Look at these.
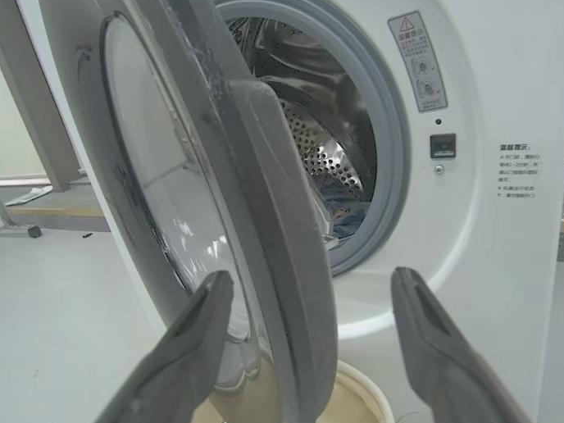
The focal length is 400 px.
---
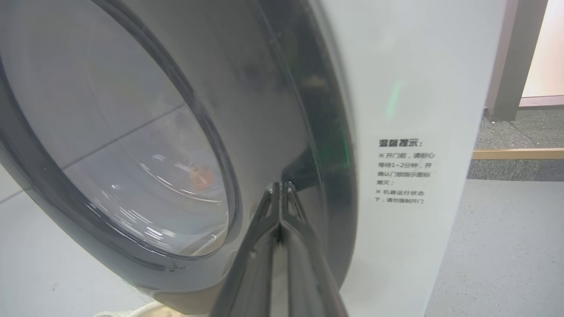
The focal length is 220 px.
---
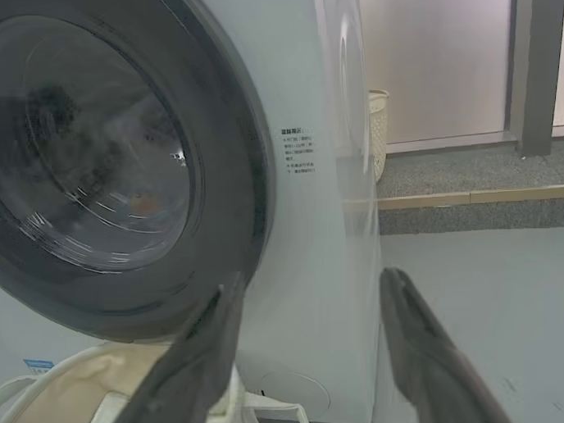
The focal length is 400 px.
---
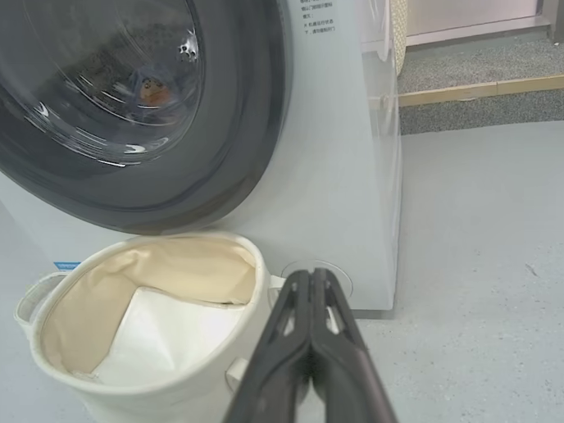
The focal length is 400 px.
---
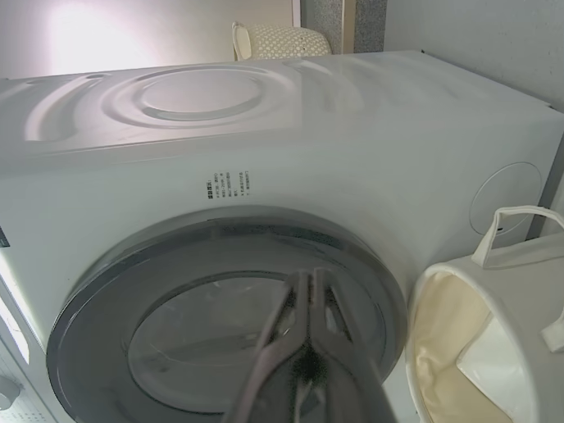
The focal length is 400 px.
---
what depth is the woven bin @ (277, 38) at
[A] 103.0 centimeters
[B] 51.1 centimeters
A
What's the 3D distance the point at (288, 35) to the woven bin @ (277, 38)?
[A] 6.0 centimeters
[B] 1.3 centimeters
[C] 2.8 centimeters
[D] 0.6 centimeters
C
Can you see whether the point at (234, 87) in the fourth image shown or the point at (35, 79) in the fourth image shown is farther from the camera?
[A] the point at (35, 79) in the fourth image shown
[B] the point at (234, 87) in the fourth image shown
A
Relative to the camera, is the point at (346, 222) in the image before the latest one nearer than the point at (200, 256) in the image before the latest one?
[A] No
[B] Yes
B
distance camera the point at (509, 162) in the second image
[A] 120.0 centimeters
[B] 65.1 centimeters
B
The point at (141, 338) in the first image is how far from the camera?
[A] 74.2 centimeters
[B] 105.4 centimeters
B
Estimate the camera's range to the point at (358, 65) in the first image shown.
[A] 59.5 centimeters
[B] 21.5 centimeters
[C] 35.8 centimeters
C
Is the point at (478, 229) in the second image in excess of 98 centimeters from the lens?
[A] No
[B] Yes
A
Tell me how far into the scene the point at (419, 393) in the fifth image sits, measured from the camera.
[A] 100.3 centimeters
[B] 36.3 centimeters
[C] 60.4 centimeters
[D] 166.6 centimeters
C
